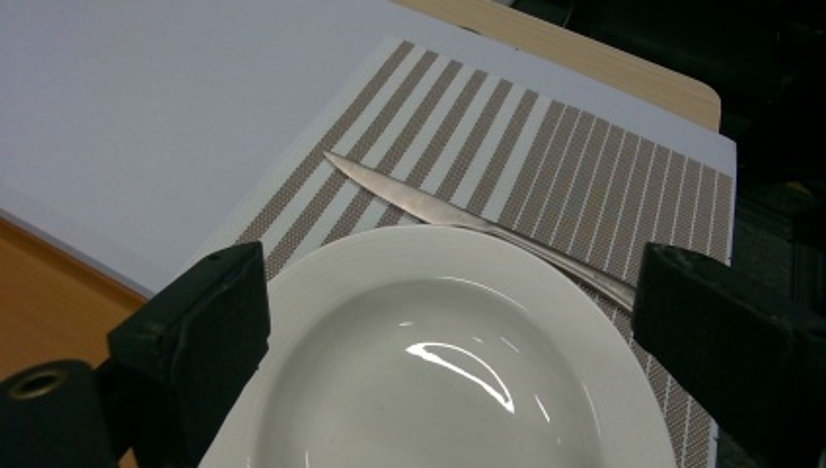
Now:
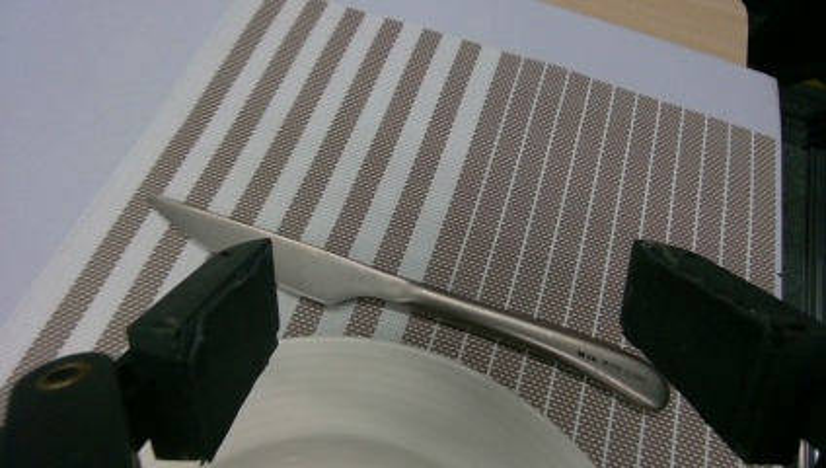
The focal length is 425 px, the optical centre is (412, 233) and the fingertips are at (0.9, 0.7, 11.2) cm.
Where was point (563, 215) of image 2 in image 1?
[588, 201]
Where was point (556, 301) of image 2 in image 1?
[581, 249]
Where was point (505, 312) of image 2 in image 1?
[548, 247]
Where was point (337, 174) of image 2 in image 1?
[443, 157]
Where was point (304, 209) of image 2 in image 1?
[422, 173]
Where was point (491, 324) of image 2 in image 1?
[539, 253]
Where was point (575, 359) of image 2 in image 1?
[592, 282]
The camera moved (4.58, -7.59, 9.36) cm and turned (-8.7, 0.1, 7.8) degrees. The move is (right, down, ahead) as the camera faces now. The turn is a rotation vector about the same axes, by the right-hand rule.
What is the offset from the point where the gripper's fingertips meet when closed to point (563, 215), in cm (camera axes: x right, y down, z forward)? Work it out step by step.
In image 1: (588, 201)
Lens distortion: small
With the camera's turn undone = (588, 201) rotated by (8.7, -0.1, -7.8) degrees = (581, 111)
Disparity in y = 111 - 215 = -104 px
Pixels from centre = 111 - 233 = -122 px
Depth = (focal length * move down - pixels from centre * move ahead) / disparity = (425 * (-7.59) - (-122) * 9.36) / (-104) = (-3225.75 - (-1141.92)) / (-104) = -2083.83 / (-104) = 20.0 cm
Right of the camera = (x - centre x) * depth / focal length = (563 - 412) * 20.0 / 425 = 7.1 cm
Down from the camera = (y - centre y) * depth / focal length = (215 - 233) * 20.0 / 425 = -0.8 cm
Offset = (right, down, depth) - fingertips = (7.1, -0.8, 20.0) - (0.9, 0.7, 11.2) = (6.2, -1.5, 8.8) cm
Would closing now pinch that exact spot? no
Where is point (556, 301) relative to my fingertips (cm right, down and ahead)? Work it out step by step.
In image 1: (581, 249)
Lens distortion: small
With the camera's turn undone = (581, 249) rotated by (8.7, -0.1, -7.8) degrees = (578, 161)
Disparity in y = 161 - 301 = -140 px
Pixels from centre = 161 - 233 = -72 px
Depth = (focal length * move down - pixels from centre * move ahead) / disparity = (425 * (-7.59) - (-72) * 9.36) / (-140) = (-3225.75 - (-673.92)) / (-140) = -2551.83 / (-140) = 18.2 cm
Right of the camera = (x - centre x) * depth / focal length = (556 - 412) * 18.2 / 425 = 6.2 cm
Down from the camera = (y - centre y) * depth / focal length = (301 - 233) * 18.2 / 425 = 2.9 cm
Offset = (right, down, depth) - fingertips = (6.2, 2.9, 18.2) - (0.9, 0.7, 11.2) = (5.3, 2.2, 7.0) cm
Would closing now pinch that exact spot? no
